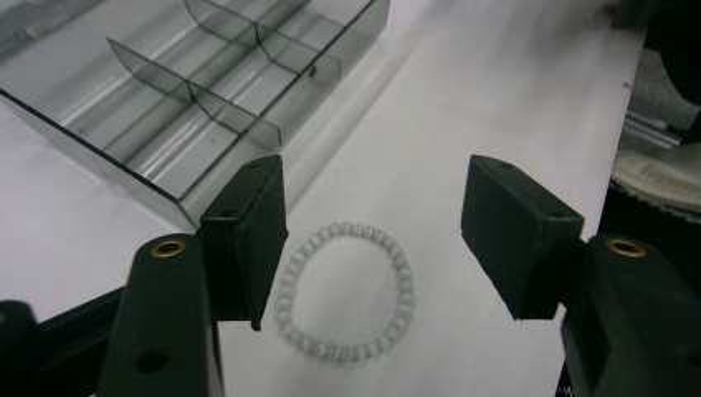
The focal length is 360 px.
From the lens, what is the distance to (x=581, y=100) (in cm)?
24.1

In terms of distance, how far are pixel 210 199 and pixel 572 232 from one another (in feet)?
0.433

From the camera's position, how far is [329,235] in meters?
0.181

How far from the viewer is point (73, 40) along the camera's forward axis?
0.619 feet

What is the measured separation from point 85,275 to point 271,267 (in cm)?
12.5

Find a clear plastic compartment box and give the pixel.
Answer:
(156, 100)

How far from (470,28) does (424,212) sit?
0.164 metres

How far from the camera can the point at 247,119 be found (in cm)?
18.8

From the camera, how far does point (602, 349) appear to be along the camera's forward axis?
64mm

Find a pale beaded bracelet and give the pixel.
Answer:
(348, 293)

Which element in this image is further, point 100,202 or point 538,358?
point 100,202

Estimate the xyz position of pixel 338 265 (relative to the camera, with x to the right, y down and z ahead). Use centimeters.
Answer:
(-0.6, 3.2, 17.5)

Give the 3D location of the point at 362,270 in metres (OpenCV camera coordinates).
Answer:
(0.006, 0.035, 0.175)

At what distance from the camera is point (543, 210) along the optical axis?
7.8cm

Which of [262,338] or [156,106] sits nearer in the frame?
[262,338]

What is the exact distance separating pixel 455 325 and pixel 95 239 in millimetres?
177

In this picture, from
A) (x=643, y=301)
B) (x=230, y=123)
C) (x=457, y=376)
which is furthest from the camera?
(x=230, y=123)

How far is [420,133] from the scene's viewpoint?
0.218 m

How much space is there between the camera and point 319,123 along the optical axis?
0.218 metres
